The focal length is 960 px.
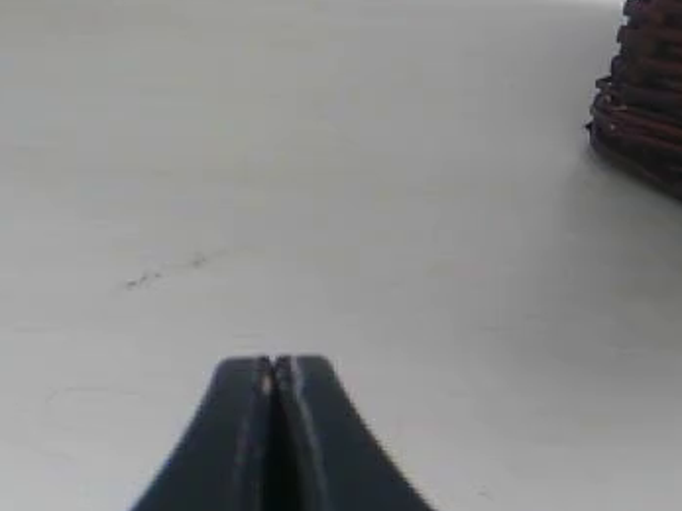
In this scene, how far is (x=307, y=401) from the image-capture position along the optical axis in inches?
4.14

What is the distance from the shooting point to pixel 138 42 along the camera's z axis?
1.664 ft

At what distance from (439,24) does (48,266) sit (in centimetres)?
30.5

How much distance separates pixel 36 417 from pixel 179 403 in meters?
0.046

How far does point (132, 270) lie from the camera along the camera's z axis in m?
0.368

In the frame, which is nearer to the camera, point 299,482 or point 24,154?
point 299,482

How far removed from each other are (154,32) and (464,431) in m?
0.297

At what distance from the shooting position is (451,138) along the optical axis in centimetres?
47.4

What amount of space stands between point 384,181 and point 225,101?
95mm

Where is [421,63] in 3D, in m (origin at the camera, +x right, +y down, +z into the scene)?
(0.044, -0.105, 0.530)

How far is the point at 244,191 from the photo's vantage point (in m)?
0.417

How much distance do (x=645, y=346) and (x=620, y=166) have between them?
13.0cm

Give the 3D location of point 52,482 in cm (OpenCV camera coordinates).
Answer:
(-8.7, 6.8, 29.3)

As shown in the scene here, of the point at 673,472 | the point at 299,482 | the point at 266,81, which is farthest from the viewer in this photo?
the point at 266,81

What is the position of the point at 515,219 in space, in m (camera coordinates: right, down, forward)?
(0.076, -0.016, 0.429)

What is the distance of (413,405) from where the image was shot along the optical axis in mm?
337

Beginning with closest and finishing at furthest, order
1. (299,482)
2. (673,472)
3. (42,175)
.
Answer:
(299,482), (673,472), (42,175)

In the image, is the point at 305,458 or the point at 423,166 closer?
the point at 305,458

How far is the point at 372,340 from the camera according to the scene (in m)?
0.358

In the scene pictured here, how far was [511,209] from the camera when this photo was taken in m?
0.434

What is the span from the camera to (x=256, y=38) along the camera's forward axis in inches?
20.84

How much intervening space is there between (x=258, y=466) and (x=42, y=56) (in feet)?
1.424

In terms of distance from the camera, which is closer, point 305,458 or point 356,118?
point 305,458
